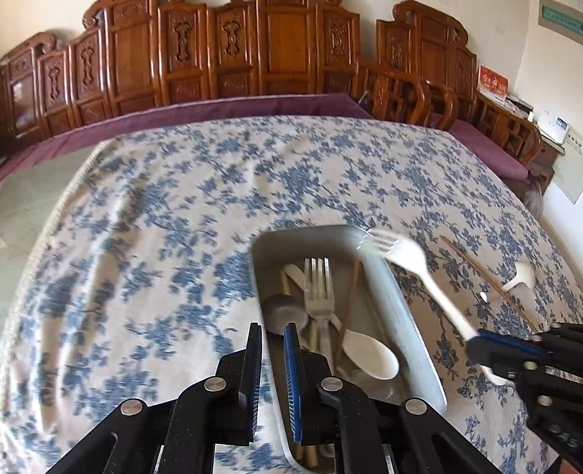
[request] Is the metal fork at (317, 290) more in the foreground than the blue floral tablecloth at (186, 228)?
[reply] Yes
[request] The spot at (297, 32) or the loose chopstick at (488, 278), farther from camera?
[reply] The spot at (297, 32), by depth.
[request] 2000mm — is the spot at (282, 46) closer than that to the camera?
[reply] Yes
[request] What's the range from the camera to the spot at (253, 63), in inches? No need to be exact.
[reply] Around 41in.
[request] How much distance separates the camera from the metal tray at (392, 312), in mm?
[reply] I'd estimate 231mm.
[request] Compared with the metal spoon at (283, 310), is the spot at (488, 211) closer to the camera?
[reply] No
